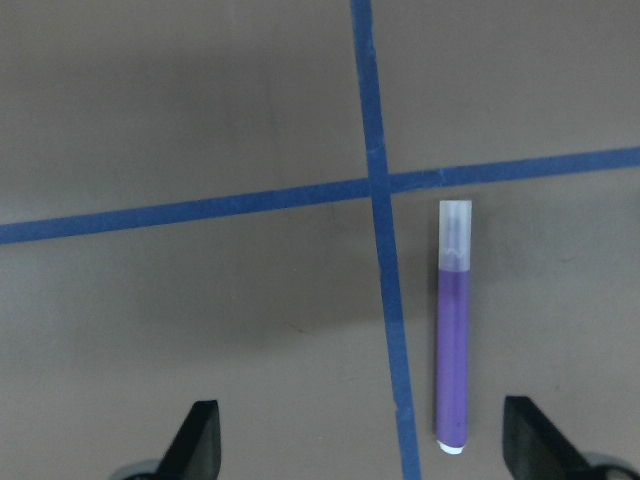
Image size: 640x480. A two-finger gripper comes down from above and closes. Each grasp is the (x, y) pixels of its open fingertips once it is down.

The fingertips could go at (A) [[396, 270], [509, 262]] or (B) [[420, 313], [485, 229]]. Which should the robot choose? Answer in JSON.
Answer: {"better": "A", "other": "slips"}

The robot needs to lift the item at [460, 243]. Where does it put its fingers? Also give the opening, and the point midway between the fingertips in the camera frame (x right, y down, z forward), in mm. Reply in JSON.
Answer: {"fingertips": [[407, 301], [495, 296]], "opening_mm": 45, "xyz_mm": [67, 30, 241]}

